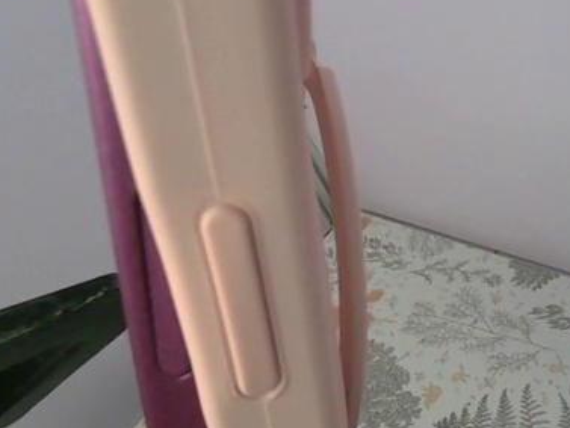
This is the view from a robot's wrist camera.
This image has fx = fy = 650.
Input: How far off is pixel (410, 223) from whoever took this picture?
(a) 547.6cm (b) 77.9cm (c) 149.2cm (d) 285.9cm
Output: (b)
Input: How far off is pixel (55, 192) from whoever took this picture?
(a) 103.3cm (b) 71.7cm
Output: (b)
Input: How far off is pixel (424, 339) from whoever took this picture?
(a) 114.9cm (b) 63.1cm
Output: (b)
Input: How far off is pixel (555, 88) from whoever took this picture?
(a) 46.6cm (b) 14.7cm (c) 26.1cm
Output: (a)
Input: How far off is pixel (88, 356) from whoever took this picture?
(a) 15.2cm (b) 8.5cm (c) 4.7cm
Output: (a)
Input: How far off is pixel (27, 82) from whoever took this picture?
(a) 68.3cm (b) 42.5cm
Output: (a)
